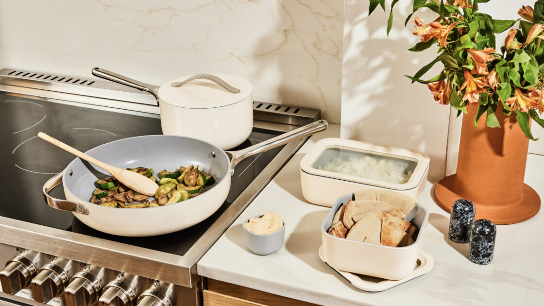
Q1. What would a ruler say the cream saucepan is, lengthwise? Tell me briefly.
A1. About 36cm, I think.

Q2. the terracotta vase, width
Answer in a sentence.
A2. I'd estimate 22cm.

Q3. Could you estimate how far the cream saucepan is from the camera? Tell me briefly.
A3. Roughly 171cm.

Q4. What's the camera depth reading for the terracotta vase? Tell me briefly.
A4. About 149cm.

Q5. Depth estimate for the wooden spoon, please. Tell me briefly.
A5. About 156cm from the camera.

